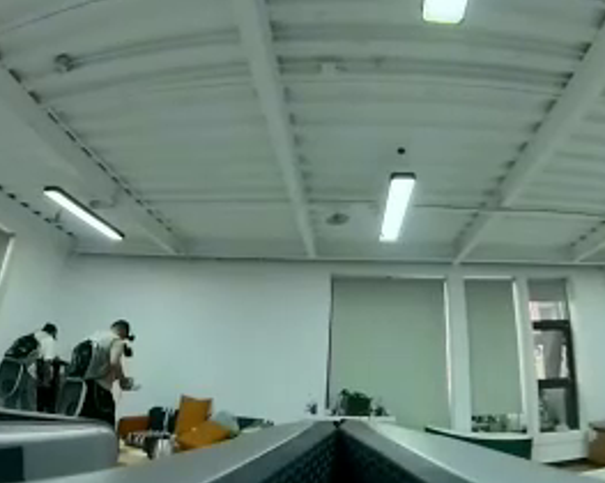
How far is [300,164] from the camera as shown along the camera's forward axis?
9.745ft

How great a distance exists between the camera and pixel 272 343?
14.370 ft

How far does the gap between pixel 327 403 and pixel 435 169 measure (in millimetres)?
3049

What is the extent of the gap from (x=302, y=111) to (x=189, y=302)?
328.1 centimetres

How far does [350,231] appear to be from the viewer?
413.4 centimetres

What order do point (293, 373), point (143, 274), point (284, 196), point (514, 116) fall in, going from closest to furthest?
point (514, 116)
point (284, 196)
point (293, 373)
point (143, 274)

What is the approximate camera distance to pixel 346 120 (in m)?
2.411

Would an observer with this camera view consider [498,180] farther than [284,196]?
No

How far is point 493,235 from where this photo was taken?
393.1cm

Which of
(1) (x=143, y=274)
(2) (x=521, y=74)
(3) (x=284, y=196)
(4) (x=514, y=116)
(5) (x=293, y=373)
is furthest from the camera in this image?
(1) (x=143, y=274)

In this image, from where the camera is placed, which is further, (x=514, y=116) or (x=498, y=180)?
(x=498, y=180)

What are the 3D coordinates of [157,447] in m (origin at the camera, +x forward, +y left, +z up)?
(2.241, 1.085, -1.483)

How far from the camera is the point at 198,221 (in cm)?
427.7

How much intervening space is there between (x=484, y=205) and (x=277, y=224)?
232.3 cm

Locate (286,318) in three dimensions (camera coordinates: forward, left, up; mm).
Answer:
(4492, 219, -1009)

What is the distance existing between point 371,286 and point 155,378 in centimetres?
315.9

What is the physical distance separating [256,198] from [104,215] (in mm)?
2170

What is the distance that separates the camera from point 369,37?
175.9cm

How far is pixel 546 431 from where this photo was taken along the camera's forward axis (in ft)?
12.209

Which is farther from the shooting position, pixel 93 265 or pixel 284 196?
pixel 93 265

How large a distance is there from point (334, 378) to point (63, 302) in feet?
13.804

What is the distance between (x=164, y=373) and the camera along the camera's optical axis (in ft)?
14.198

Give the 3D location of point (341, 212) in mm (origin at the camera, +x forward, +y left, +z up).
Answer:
(3092, -348, 260)
